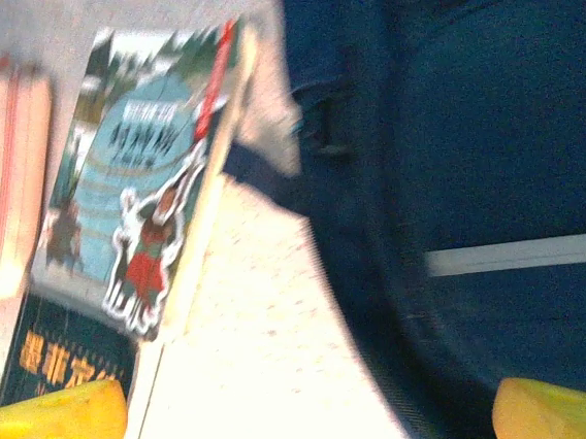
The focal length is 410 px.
> Where does the bag at (10, 95) sit relative to the end effector, in its frame, along all three axes?
[A] right 26 centimetres, up 4 centimetres, forward 31 centimetres
[B] left 26 centimetres, down 4 centimetres, forward 31 centimetres
[C] right 26 centimetres, down 4 centimetres, forward 31 centimetres
[D] left 26 centimetres, up 4 centimetres, forward 31 centimetres
[D]
